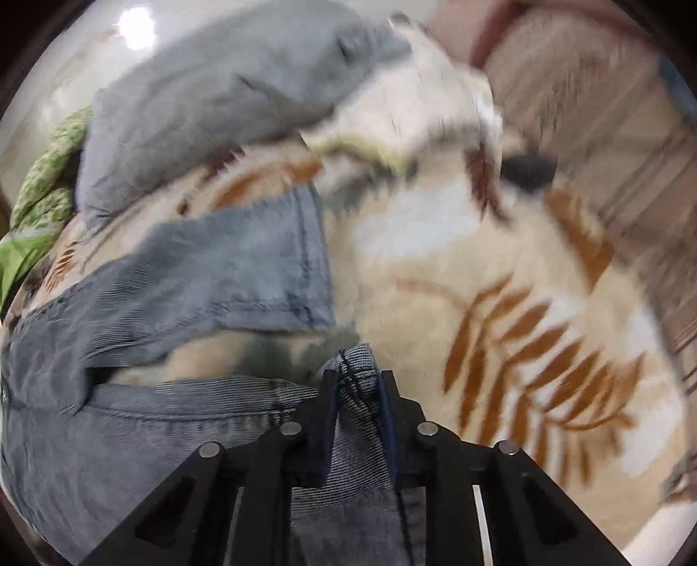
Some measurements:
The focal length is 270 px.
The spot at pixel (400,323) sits 143 mm from the camera.
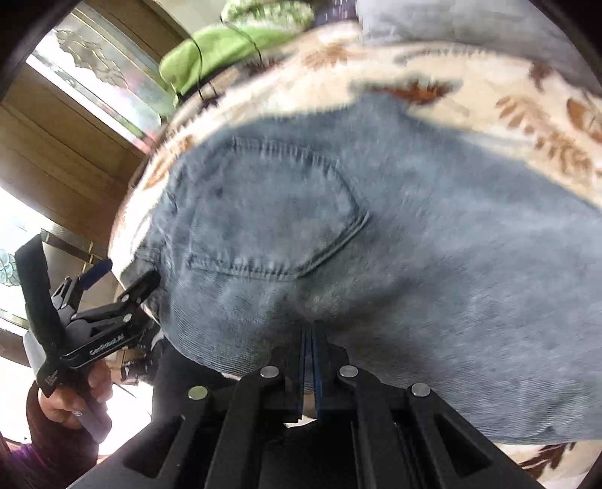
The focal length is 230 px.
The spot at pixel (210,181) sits 179 mm from the camera.
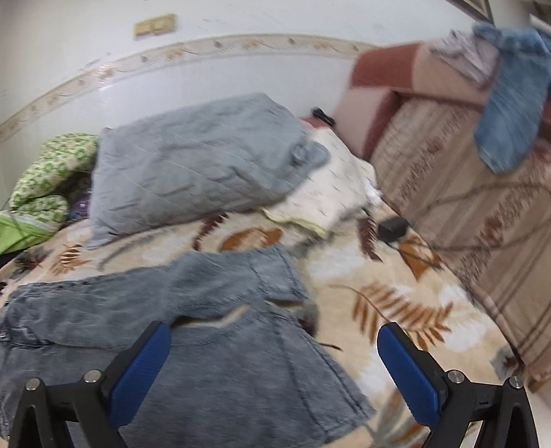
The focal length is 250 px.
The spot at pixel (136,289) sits 371 mm from the camera.
